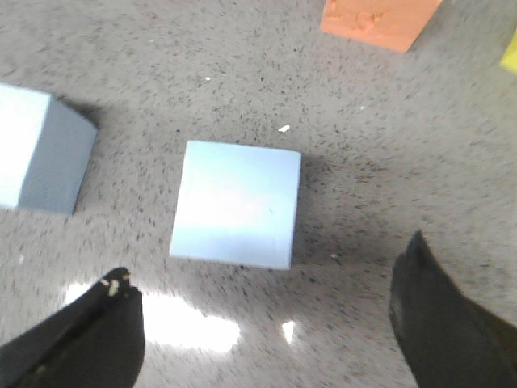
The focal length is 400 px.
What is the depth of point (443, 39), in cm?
27.0
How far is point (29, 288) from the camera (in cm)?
24.6
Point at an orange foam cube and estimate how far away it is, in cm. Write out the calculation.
Location: (390, 24)
Edges: (321, 26), (424, 26)
Apparent span = 424 - 321 = 103 px
Real span: about 6.4 cm
Depth = focal length * real span / apparent span = 400 * 6.4 / 103 = 24.9 cm
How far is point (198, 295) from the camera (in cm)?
24.5
